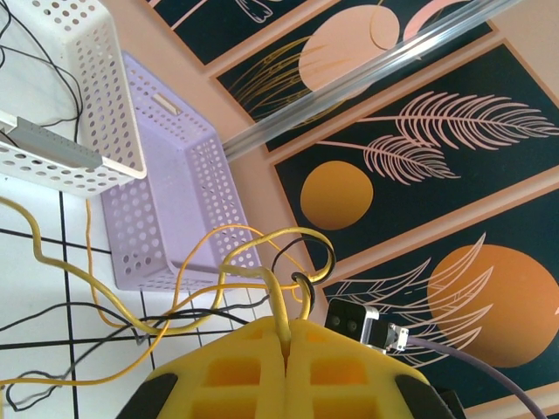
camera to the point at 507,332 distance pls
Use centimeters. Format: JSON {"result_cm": 65.0}
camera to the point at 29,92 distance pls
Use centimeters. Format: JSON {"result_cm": 39.4}
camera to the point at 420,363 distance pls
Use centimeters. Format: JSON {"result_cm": 68.1}
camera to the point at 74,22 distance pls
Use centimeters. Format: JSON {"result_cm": 47.8}
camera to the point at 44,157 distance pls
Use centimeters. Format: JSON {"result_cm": 30.9}
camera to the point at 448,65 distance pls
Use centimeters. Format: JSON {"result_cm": 82.0}
